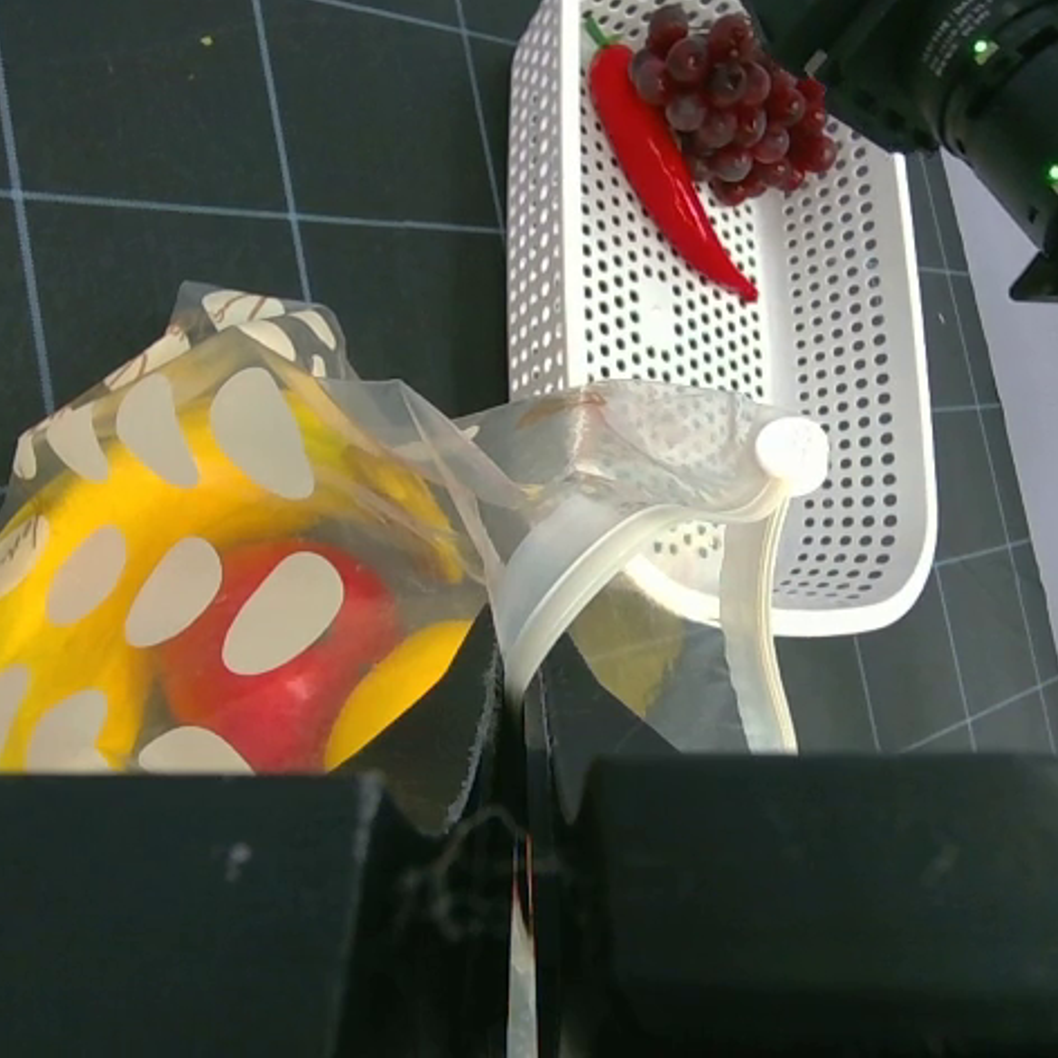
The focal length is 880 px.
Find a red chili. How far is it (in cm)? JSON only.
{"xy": [639, 137], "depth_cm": 46.0}
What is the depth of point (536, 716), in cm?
9.9
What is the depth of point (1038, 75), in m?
0.27
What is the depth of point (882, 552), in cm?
45.5
